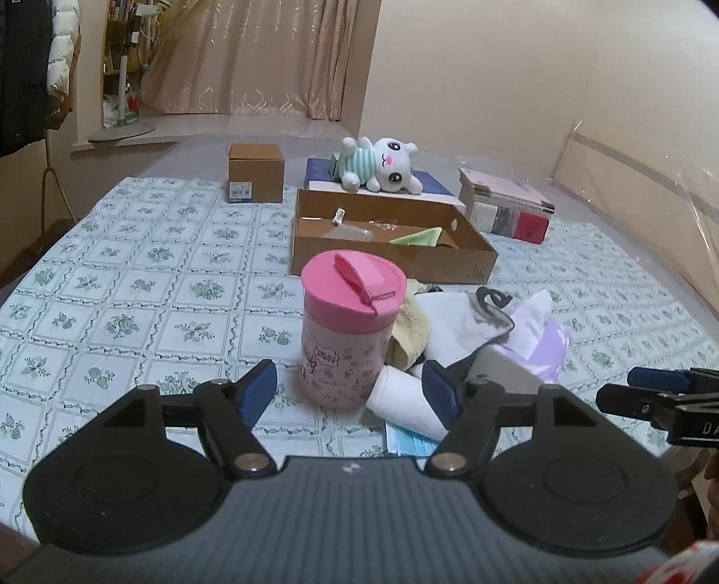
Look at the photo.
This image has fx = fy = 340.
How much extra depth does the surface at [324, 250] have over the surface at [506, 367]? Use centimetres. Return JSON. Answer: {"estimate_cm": 15.9}
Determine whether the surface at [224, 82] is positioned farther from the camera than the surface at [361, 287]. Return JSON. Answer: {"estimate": true}
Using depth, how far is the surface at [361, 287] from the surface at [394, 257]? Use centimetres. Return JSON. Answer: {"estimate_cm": 25.0}
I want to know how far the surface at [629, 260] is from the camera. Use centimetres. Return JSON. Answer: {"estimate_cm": 86.1}
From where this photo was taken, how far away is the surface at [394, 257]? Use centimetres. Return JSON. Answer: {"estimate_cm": 50.1}
